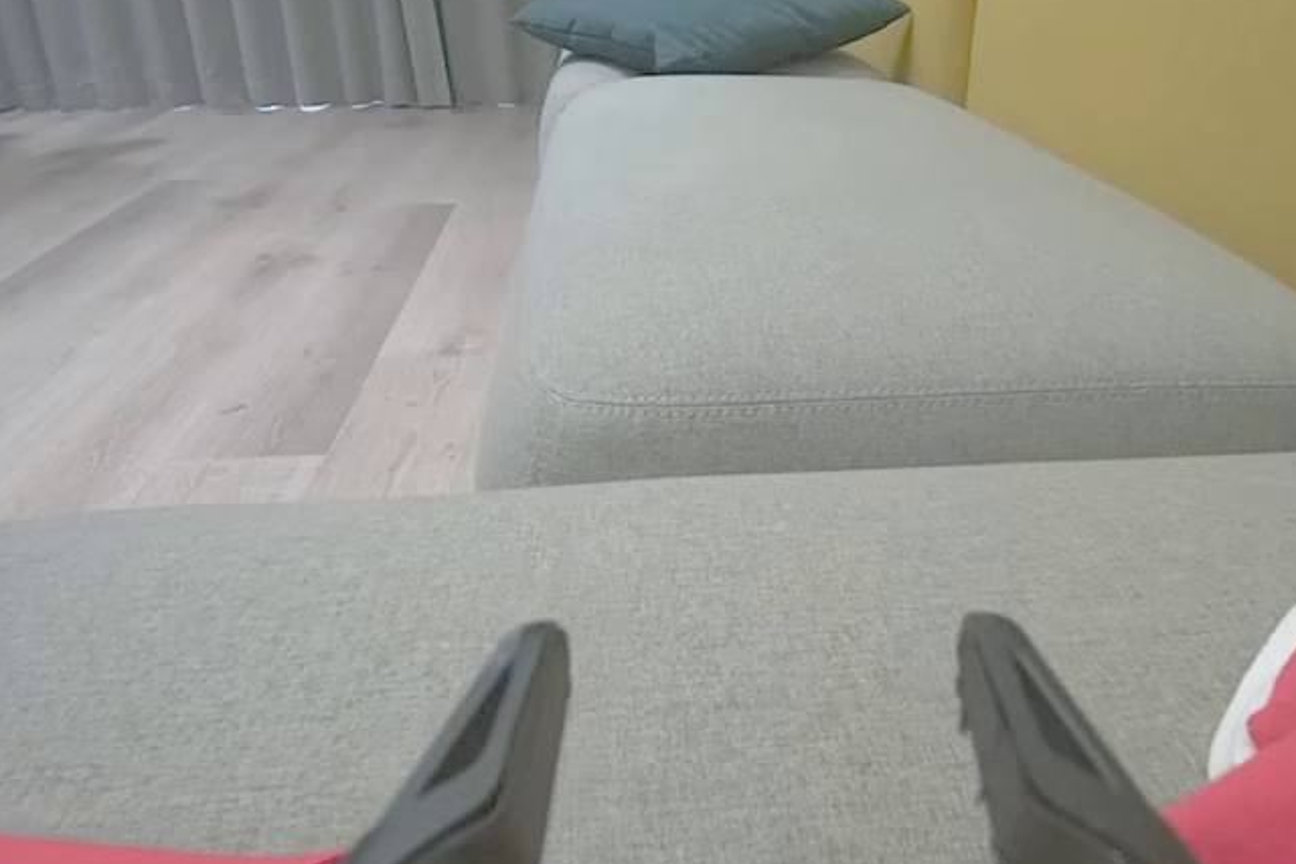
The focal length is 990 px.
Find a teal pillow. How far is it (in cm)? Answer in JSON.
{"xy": [717, 17], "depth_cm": 146.3}
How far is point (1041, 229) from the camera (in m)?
0.695
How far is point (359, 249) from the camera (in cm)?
189.1
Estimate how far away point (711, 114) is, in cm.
109.2
